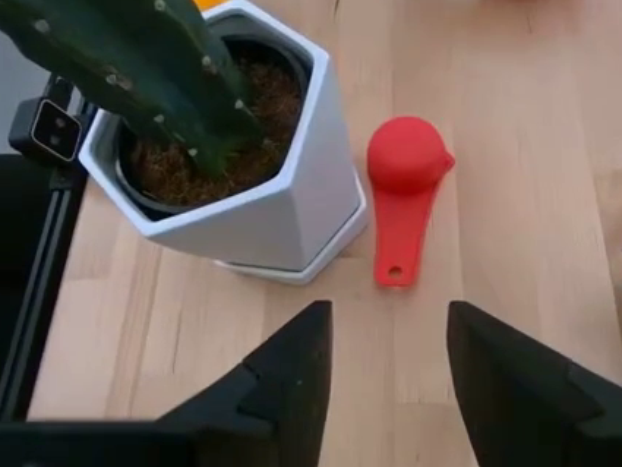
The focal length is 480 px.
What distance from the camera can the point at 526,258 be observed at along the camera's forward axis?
30.4 cm

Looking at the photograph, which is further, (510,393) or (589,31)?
(589,31)

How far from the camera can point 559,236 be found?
30.3cm

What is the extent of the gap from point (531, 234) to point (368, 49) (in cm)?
21.3

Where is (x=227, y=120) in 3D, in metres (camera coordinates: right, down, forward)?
(-0.040, -0.055, 0.237)

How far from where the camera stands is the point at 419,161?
32.7cm

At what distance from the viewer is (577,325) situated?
0.280 metres

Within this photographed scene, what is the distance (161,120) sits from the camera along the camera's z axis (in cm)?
21.1

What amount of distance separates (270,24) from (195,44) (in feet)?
0.237

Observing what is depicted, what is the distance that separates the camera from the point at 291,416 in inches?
2.42

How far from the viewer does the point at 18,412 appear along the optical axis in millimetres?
372

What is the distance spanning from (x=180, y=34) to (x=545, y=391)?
0.187 meters

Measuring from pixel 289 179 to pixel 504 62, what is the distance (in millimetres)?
244

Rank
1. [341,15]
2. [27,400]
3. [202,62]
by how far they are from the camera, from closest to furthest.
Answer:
[202,62]
[27,400]
[341,15]

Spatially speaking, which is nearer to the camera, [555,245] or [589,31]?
[555,245]

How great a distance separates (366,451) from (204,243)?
0.530ft

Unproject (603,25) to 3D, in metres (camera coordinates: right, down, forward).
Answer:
(0.228, -0.162, 0.351)

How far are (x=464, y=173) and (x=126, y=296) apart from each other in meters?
0.276

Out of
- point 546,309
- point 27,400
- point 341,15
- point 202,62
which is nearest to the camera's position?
point 202,62

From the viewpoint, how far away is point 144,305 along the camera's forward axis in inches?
14.77

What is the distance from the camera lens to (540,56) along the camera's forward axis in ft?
1.169

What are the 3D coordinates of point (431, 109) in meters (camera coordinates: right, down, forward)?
(0.095, -0.098, 0.367)

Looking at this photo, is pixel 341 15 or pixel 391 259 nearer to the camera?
pixel 391 259
